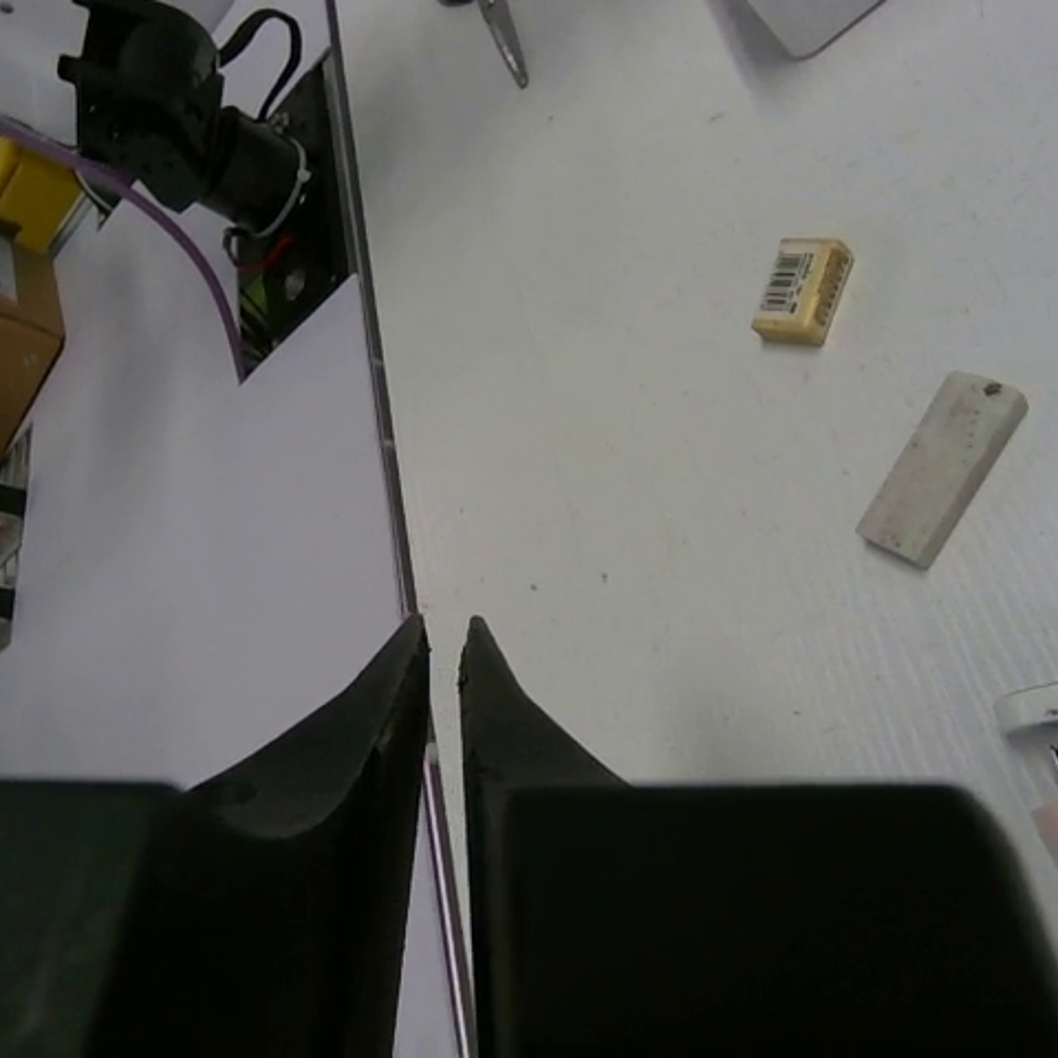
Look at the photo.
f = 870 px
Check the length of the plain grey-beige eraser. ~5.4 centimetres
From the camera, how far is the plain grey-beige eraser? ~23.8 centimetres
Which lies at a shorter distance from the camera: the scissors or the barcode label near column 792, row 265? the barcode label
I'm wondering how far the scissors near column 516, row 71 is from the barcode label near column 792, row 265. ~22.3 centimetres
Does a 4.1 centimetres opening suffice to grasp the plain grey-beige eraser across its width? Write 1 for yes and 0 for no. 1
